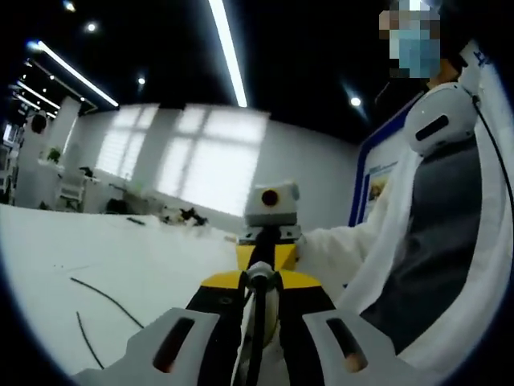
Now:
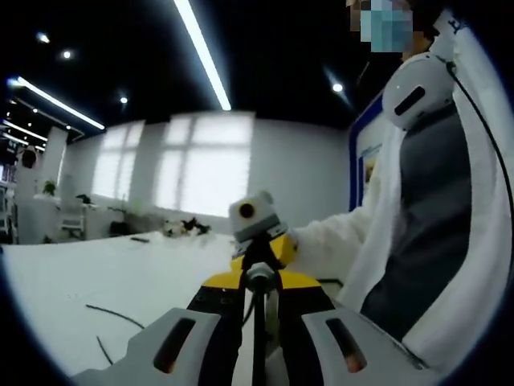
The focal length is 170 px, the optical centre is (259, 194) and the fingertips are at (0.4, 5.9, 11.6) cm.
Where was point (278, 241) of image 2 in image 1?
[282, 247]
